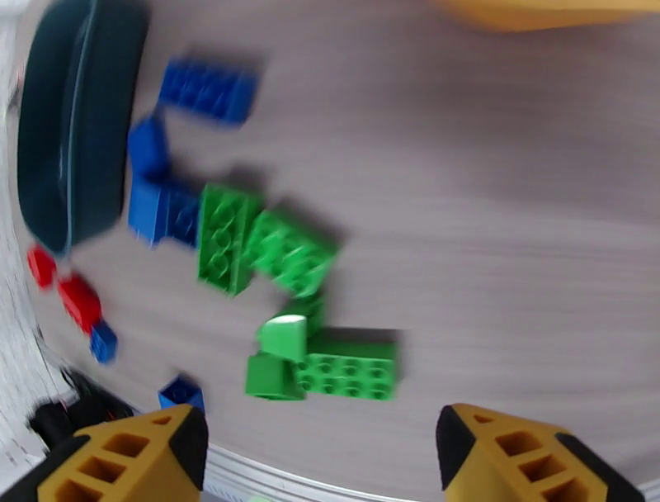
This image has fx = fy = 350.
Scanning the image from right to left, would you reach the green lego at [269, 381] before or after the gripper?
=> after
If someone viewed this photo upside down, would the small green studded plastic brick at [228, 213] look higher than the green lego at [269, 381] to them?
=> no
